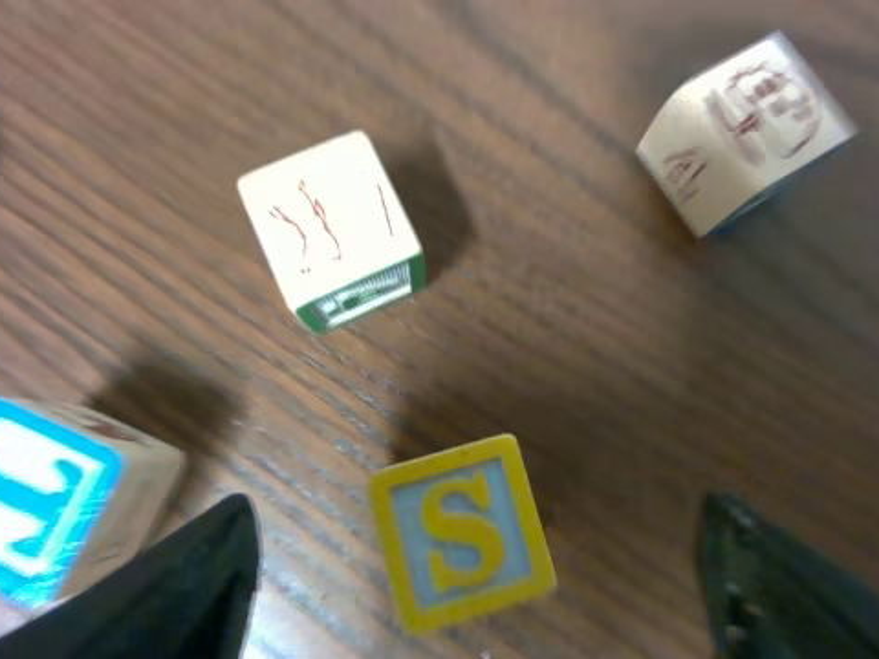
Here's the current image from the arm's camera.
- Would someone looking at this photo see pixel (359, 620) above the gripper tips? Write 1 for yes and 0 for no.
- 0.
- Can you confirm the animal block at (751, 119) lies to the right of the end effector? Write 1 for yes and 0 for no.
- 1
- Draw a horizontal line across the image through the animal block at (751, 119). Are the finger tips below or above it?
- Below.
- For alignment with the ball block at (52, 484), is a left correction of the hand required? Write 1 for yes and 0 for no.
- 1
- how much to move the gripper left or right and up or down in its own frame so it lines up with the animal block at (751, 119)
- 0.064 metres right / 0.058 metres up.
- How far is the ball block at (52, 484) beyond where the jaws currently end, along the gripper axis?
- 0.015 metres.
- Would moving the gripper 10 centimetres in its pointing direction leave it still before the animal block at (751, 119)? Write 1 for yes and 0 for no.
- 0
